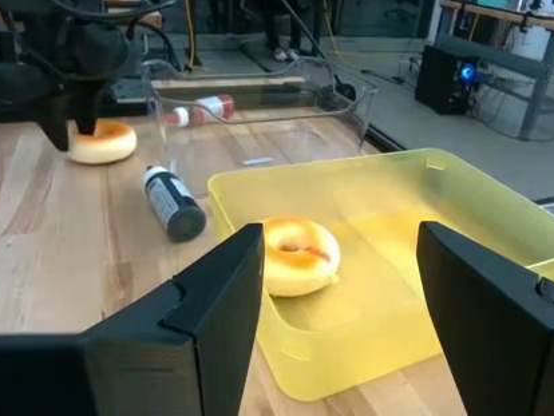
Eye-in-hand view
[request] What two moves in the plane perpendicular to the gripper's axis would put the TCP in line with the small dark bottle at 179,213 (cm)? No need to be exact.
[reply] To center the small dark bottle at 179,213 on the tool axis, the gripper moves 12 cm left and 11 cm down.
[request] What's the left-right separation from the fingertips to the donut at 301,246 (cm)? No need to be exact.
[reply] 2 cm left to line up with the donut at 301,246.
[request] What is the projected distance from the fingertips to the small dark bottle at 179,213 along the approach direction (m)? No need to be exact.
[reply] 0.24 m.
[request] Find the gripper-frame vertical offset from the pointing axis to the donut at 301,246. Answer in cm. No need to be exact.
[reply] The gripper's vertical error to the donut at 301,246, expressed in its own frame, is 13 cm down.
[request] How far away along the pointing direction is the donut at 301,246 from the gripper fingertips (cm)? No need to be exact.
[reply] Roughly 22 cm ahead of the tips.
